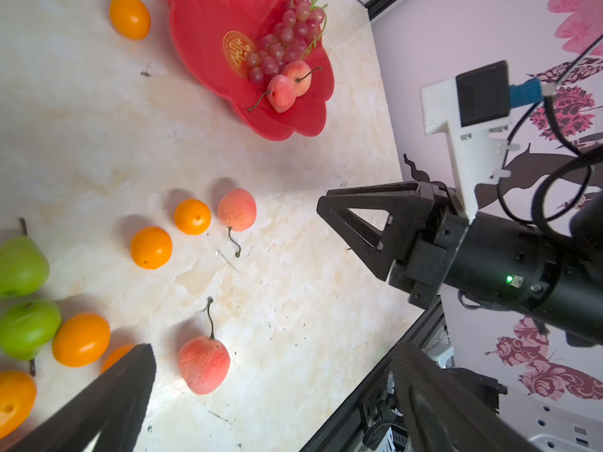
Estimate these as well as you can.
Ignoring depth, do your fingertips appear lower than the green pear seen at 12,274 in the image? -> yes
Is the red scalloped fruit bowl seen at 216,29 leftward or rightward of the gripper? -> left
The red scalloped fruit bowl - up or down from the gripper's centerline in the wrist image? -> up
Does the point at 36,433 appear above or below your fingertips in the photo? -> below
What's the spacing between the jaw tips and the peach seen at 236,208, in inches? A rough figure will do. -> about 7 inches
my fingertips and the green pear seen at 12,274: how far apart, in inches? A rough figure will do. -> about 6 inches
